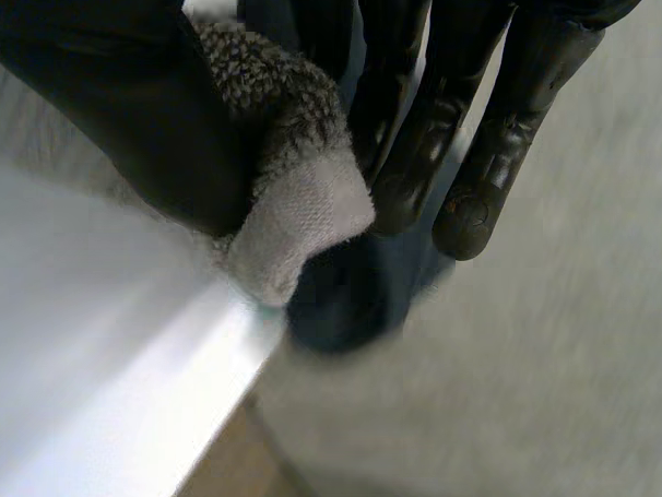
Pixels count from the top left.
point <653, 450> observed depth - 0.788 m
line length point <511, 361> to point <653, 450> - 0.301 m
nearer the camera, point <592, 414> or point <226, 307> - point <226, 307>
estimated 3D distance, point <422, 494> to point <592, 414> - 0.541 m
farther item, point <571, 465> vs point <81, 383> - point <571, 465>
